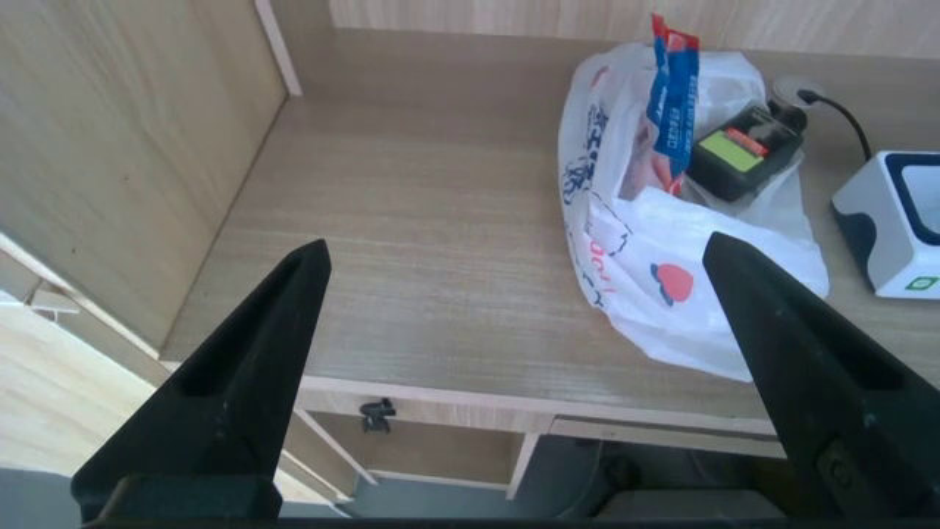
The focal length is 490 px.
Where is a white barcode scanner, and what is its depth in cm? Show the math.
Location: (898, 221)
Edge pixels: (885, 152), (885, 296)
Span in the image = 296 - 152 = 144 px
Physical span ≈ 11.8 cm
Distance = focal length · physical span / span in the image = 490 · 11.8 / 144 = 40.2 cm
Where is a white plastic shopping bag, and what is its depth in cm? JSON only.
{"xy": [663, 272], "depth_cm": 30.7}
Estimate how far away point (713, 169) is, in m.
0.440
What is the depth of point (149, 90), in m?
0.338
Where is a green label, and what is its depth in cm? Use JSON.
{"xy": [742, 155], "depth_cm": 43.8}
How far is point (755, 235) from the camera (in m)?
0.278
